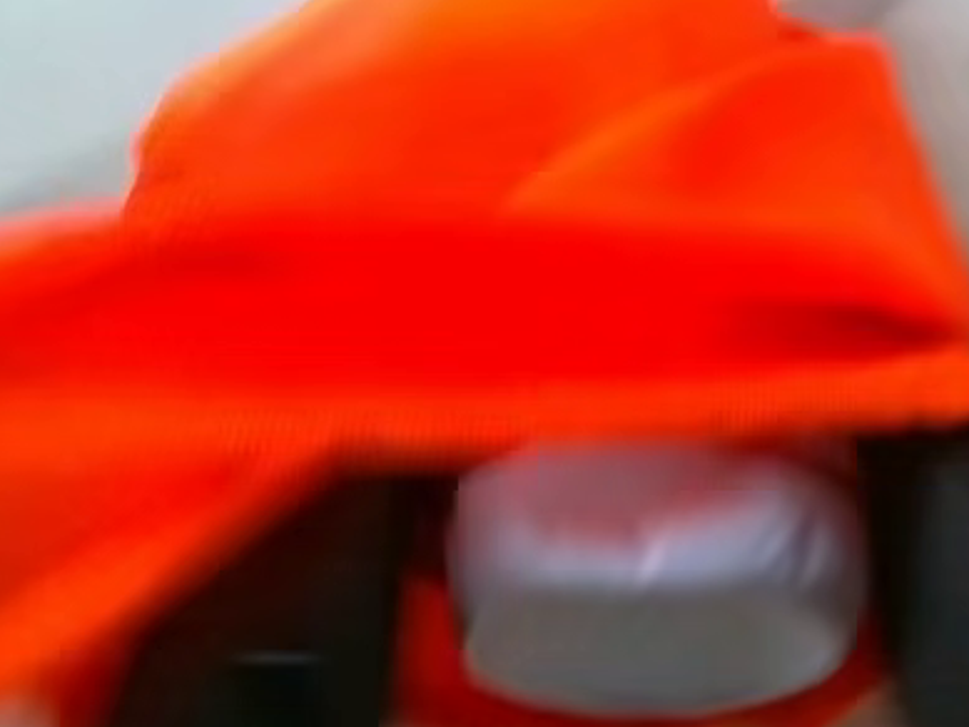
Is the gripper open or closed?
It looks open.
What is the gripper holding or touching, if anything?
It seems to be touching bright orange-red material that looks like cloth, though the blur makes it hard to tell if it is gripping it.
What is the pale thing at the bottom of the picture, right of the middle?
It is a blurry, rounded white and grey object, but it's too unclear to say exactly what it is.
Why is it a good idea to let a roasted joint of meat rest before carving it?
Resting lets the juices settle back through the meat, so less runs out when it is cut.
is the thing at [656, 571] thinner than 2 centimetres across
no
